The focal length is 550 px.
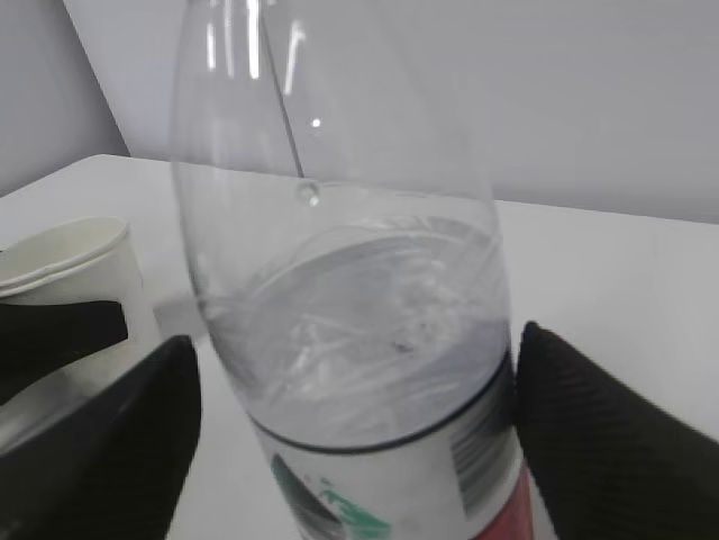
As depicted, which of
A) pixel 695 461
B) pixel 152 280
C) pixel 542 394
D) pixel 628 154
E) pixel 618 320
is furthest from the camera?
pixel 152 280

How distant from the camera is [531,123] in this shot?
405mm

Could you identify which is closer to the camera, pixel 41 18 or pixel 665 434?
pixel 665 434

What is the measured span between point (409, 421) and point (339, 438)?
14 millimetres

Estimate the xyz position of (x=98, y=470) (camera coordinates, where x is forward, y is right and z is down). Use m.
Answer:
(0.074, -0.035, 0.030)

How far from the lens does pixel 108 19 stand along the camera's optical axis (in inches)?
25.35

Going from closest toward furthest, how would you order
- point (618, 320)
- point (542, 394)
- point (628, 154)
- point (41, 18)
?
point (542, 394), point (618, 320), point (628, 154), point (41, 18)

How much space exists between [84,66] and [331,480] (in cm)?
84.6

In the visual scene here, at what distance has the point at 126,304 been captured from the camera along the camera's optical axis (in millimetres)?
322

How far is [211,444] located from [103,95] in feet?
2.10

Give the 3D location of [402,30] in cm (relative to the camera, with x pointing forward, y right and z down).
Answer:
(42.4, 3.1, -16.7)

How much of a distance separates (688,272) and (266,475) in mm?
259

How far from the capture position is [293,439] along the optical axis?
10.8 centimetres

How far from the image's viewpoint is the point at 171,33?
1.923 feet

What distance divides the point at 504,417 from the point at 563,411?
21mm

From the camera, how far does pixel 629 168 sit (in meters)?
0.38

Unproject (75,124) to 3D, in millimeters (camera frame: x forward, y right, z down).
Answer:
(806, -415, -181)

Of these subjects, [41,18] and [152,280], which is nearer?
[152,280]

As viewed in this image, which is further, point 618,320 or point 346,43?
point 346,43

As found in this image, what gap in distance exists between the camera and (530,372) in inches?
4.28

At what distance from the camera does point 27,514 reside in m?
0.06

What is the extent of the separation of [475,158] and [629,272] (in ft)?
0.53

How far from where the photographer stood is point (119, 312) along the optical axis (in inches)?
12.28
